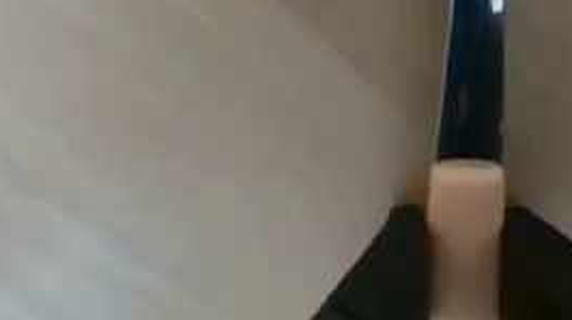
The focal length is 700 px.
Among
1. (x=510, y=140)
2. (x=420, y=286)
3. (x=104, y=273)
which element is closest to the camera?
(x=420, y=286)

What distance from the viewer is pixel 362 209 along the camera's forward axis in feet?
0.350

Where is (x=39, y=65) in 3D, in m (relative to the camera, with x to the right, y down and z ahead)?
(-0.034, -0.013, 0.104)

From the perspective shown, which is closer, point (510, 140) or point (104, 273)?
point (510, 140)

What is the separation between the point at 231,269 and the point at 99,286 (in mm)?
22

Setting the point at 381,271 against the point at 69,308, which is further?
the point at 69,308

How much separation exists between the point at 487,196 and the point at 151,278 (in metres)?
0.056

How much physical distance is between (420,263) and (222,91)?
0.038 metres

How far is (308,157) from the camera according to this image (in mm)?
104

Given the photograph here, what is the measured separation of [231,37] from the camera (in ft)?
0.321

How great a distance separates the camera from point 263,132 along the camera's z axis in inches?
4.07

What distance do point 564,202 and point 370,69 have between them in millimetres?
36

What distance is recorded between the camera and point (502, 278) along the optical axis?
0.303 feet

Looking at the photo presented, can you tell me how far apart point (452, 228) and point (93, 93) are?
5.4 centimetres

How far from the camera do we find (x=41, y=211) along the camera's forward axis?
115 mm

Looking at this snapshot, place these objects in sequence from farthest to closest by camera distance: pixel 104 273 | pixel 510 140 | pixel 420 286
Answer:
pixel 104 273, pixel 510 140, pixel 420 286

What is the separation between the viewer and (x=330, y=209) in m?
0.108

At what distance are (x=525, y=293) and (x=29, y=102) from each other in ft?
0.242

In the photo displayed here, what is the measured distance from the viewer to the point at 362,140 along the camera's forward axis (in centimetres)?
10.2

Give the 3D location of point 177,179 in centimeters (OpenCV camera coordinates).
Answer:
(-1.6, 0.3, 10.9)

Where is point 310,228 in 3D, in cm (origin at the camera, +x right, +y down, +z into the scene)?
(0.4, 1.1, 10.9)

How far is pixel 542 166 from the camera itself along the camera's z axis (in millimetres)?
99

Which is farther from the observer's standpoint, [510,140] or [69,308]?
[69,308]
